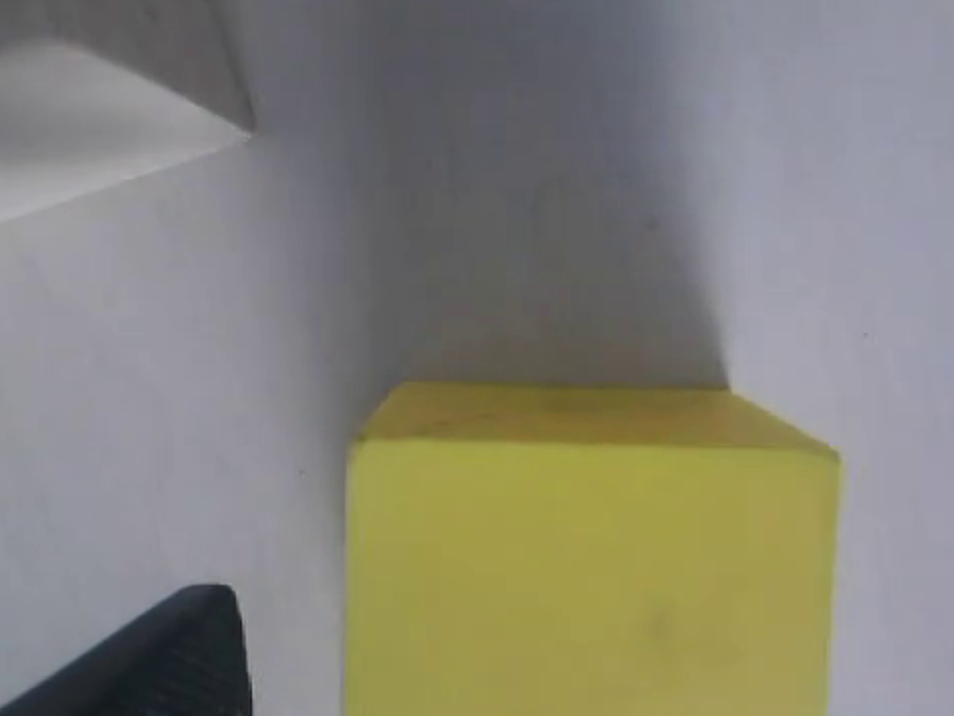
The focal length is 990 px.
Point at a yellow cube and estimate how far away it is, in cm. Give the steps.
Position in the image: (591, 569)
Opposite edges: (347, 639), (825, 651)
Span in the image = √((825 - 347)² + (651 - 639)²) = 478 px
Real span ≈ 5.7 cm
Depth = focal length × real span / span in the image = 990 × 5.7 / 478 = 11.8 cm
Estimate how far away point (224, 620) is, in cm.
11.3
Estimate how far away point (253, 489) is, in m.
0.174
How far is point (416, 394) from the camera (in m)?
0.158
